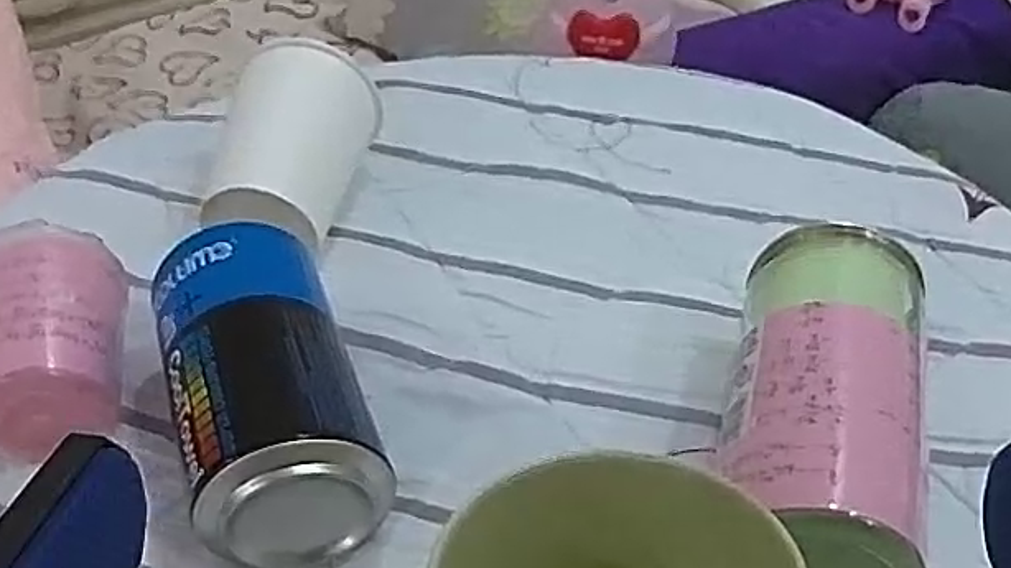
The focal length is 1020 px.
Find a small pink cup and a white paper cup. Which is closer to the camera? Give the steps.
Small pink cup: pixel (45, 297), depth ≈ 32.3 cm
White paper cup: pixel (300, 125), depth ≈ 42.0 cm
Compare the depths: 32.3 < 42.0
Answer: small pink cup
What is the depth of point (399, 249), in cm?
43.6
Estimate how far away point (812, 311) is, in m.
0.316
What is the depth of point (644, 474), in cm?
22.2
